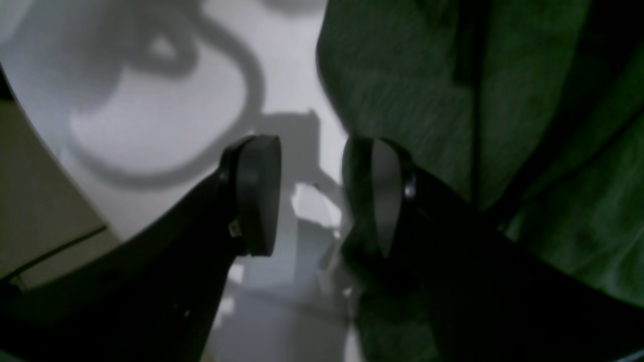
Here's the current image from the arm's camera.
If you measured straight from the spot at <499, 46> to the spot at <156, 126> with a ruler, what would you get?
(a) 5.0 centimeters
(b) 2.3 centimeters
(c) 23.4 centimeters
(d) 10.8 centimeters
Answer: c
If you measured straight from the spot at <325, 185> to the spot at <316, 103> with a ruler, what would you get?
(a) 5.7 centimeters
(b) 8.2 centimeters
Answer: a
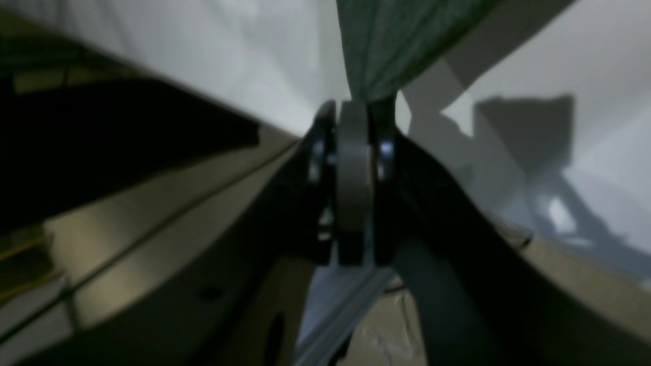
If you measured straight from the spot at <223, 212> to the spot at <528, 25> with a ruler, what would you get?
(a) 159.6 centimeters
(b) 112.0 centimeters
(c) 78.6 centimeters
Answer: a
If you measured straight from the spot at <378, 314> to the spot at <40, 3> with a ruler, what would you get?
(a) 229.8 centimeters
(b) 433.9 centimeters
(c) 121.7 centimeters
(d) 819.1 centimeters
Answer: c
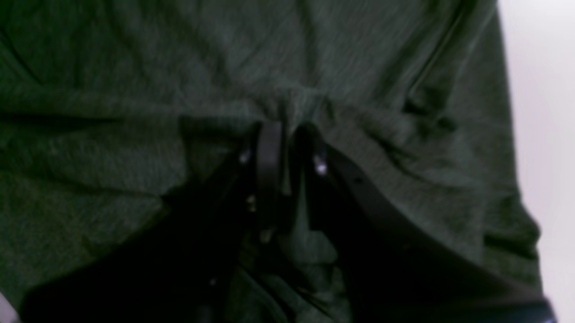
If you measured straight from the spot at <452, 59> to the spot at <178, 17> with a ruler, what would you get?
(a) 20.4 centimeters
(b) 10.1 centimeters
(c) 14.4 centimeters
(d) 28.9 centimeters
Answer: c
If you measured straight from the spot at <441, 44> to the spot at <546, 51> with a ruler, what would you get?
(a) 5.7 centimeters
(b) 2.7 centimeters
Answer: a
